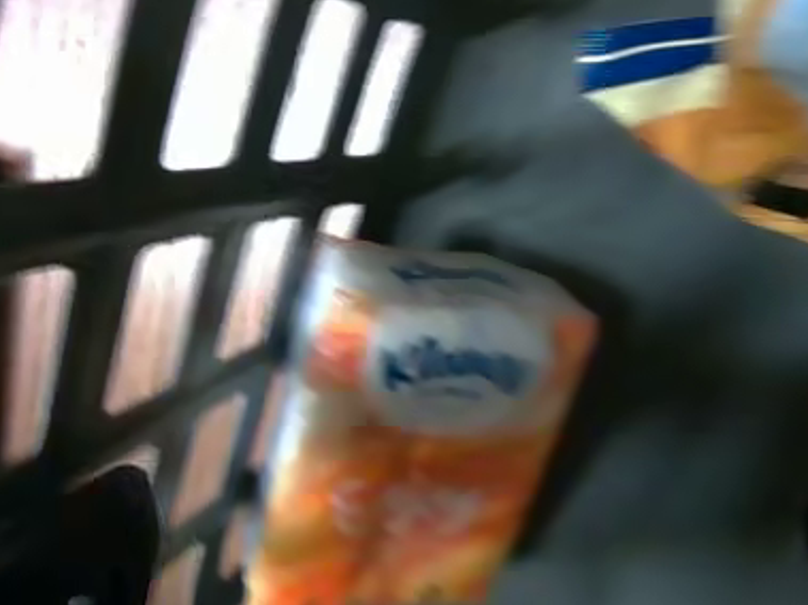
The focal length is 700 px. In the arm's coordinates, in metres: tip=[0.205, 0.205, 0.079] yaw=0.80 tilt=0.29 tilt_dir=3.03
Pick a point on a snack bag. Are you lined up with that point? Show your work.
Snack bag: pixel (442, 337)
Spot straight below the gripper: (501, 412)
Gap right in the image ≈ -0.009 m
Gap up in the image ≈ 0.016 m
Image right, in the arm's axes = (cos(yaw), sin(yaw)) = (cos(0.80), sin(0.80)) = (0.697, 0.717)
Image up, in the arm's axes = (-sin(yaw), cos(yaw)) = (-0.717, 0.697)
Move = gap right × image right + gap up × image up = -0.009 × (0.697, 0.717) + 0.016 × (-0.717, 0.697) = (-0.018, 0.005) m
New position = tip + move = (0.205, 0.205) + (-0.018, 0.005) = (0.187, 0.210) m
Distance to move = √((-0.018)² + 0.005²) = 0.019 m
Lined up (within 0.02 m)? 0.019 < 0.02, so yes
